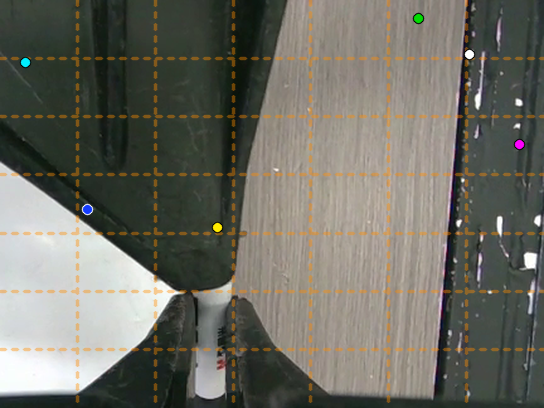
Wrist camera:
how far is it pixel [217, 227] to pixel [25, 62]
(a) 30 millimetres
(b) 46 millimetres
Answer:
b
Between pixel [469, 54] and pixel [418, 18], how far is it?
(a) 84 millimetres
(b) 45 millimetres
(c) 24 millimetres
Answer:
b
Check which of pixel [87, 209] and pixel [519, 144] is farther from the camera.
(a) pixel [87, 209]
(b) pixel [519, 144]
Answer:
b
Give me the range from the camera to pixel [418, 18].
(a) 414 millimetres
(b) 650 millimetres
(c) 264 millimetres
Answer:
a
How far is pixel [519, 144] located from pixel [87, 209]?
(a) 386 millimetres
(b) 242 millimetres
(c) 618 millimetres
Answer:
a
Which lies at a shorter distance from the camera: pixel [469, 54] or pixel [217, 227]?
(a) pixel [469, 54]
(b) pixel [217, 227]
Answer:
b
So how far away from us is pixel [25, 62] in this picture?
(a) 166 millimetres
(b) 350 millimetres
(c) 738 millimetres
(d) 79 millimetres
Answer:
d
